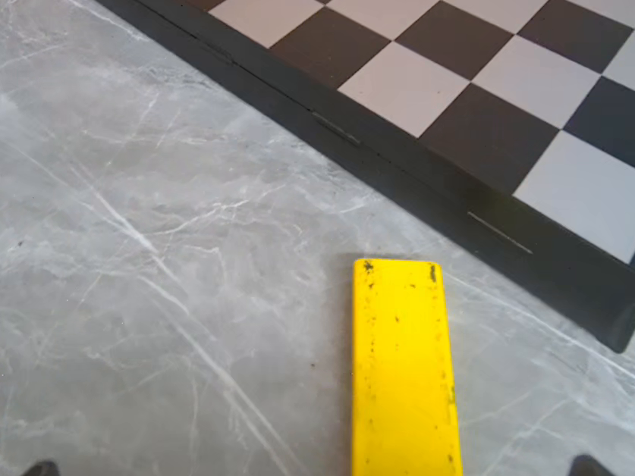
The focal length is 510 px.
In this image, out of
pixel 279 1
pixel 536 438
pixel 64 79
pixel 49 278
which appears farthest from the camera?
pixel 64 79

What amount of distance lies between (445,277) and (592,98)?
8.1 centimetres

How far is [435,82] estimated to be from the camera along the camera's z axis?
18.5cm

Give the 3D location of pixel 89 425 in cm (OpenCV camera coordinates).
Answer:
(-7.0, 5.3, 16.1)

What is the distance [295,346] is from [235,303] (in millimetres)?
26

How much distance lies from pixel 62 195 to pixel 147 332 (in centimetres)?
7.2

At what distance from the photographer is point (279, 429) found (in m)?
0.160

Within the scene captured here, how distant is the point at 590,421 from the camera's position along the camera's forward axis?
0.161 m

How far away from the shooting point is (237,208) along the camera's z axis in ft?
0.667

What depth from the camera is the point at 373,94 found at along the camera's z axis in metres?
0.182

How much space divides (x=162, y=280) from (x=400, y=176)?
9.4 cm

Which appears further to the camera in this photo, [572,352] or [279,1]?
[279,1]

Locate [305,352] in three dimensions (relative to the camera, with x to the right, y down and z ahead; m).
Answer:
(-0.004, 0.035, 0.173)

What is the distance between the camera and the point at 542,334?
0.575 feet

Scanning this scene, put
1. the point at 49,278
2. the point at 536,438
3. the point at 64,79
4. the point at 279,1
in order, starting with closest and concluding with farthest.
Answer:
1. the point at 536,438
2. the point at 49,278
3. the point at 279,1
4. the point at 64,79

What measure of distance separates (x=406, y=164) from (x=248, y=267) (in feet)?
0.222

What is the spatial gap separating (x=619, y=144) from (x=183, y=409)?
0.165m

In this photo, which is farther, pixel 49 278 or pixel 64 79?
pixel 64 79

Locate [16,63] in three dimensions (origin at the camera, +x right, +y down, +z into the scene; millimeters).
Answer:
(-151, -83, 251)

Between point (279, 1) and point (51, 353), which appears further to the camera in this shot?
point (279, 1)

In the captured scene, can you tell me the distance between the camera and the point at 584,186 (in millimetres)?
161

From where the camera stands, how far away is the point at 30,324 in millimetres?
179

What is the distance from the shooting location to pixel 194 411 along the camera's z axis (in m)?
0.164
